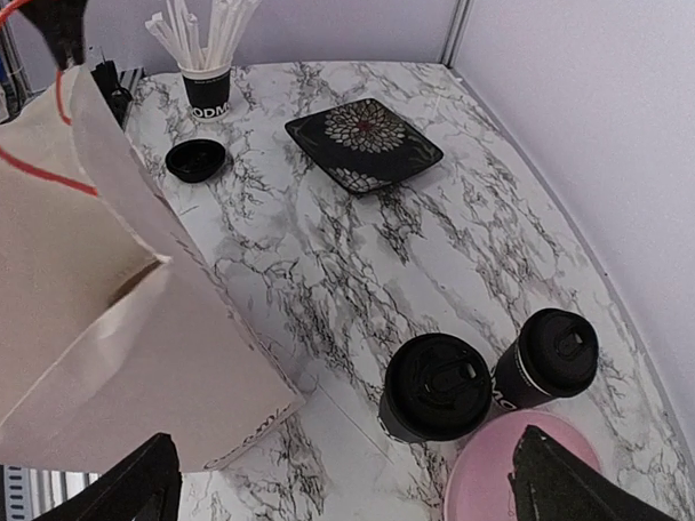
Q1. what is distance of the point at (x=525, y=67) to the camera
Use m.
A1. 0.663 m

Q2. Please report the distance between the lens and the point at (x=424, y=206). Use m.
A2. 0.562 m

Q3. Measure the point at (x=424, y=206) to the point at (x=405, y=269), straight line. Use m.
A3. 0.121 m

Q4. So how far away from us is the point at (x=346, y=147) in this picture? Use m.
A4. 0.603 m

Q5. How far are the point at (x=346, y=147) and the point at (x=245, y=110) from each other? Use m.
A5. 0.205 m

